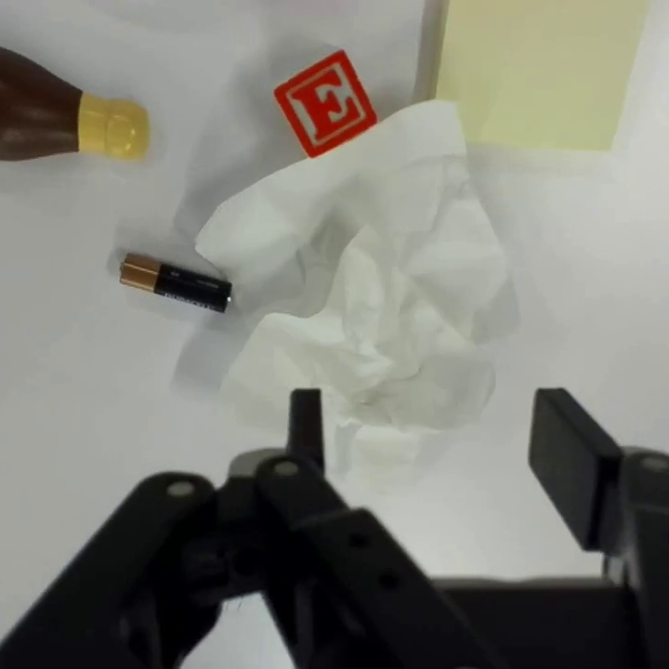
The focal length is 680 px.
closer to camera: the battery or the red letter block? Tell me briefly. Going with the red letter block.
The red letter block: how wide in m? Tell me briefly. roughly 0.030 metres
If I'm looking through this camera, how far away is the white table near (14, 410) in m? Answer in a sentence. That's 0.332 metres.
